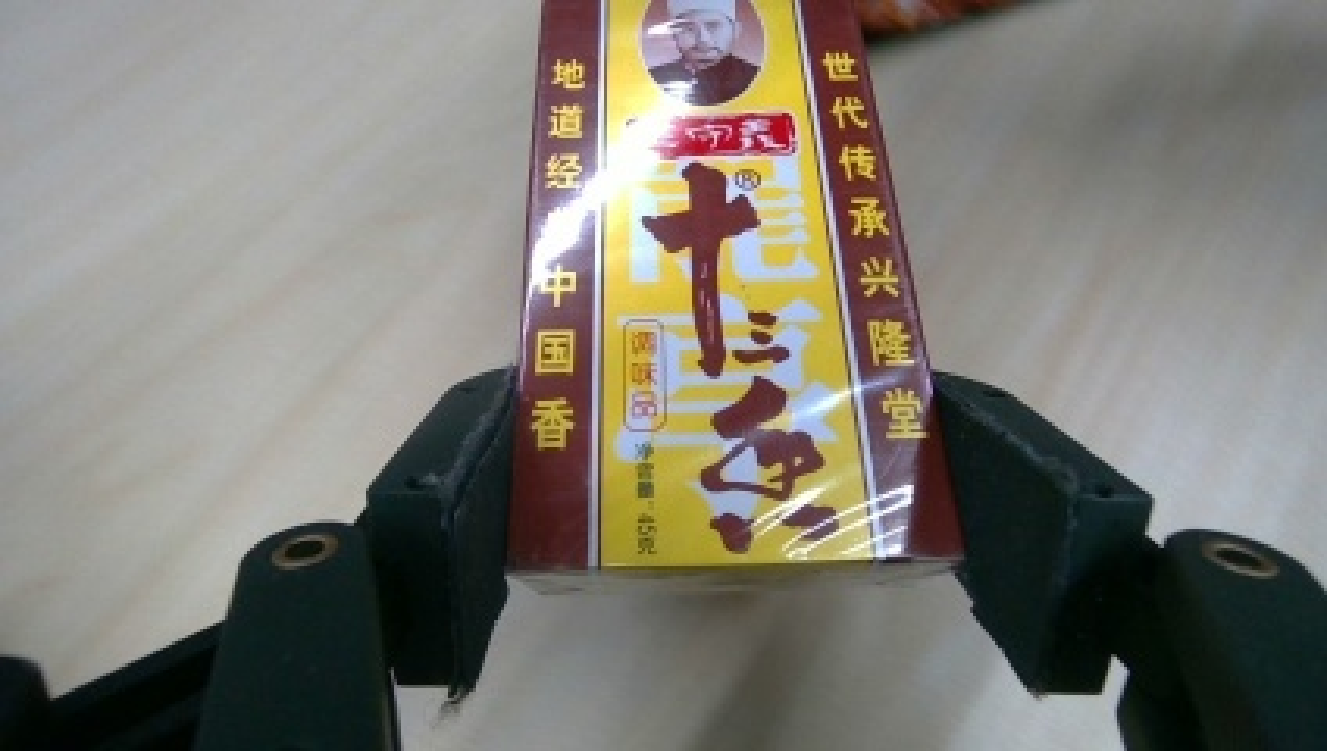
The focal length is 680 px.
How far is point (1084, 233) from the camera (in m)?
0.169
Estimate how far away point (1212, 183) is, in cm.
17.1
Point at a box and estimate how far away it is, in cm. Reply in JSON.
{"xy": [730, 445], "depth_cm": 7.7}
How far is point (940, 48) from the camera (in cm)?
20.8
